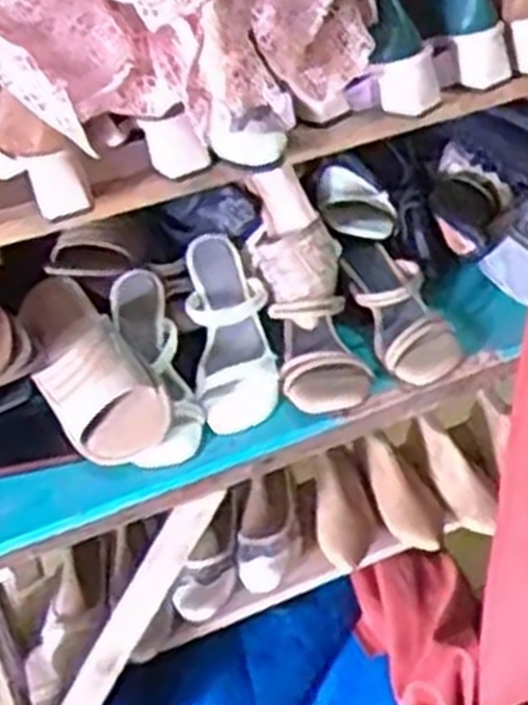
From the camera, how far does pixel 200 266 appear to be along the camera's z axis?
1147 mm

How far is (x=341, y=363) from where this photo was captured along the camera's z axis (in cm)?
108.7

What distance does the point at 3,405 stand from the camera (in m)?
1.094

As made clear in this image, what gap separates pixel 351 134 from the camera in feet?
3.432

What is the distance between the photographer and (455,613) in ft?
4.759

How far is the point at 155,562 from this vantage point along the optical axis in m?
1.106

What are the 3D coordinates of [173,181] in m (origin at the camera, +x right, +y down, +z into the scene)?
(-0.087, -0.163, 0.992)

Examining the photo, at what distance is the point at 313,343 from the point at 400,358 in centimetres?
9.7

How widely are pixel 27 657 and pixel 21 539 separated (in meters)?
0.364

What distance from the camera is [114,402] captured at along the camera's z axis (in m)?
1.045

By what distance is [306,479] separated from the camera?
150.3 centimetres

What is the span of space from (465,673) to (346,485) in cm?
29.3

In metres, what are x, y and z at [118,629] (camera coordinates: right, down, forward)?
(-0.148, 0.284, 1.143)

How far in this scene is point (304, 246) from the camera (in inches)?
43.17

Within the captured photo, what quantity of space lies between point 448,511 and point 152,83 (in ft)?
2.639

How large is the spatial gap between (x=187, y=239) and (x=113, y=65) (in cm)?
35.5

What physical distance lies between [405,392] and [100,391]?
30.7 cm

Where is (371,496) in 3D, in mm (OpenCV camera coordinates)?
(144, 188, 1413)
